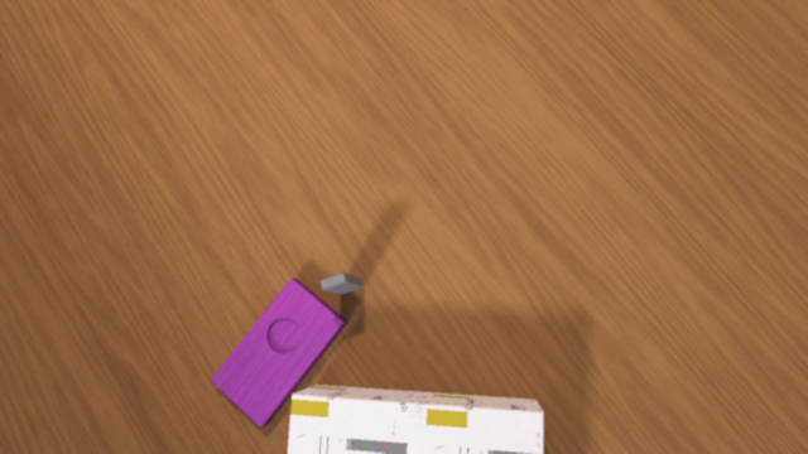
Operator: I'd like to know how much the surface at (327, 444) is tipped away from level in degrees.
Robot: 0
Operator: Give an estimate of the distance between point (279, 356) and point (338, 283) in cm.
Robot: 8
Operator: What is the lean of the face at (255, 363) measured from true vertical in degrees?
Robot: 90
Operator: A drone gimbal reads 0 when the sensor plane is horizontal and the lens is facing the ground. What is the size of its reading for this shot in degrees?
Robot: 12
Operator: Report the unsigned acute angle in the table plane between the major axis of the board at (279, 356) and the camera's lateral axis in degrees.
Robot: 51
